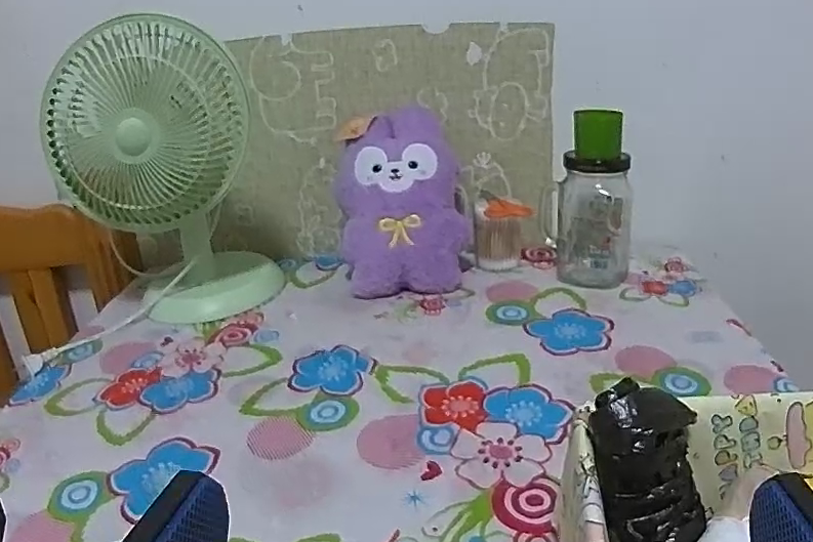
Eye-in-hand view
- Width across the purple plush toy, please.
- Roughly 121 mm.
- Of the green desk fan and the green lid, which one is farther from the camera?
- The green lid.
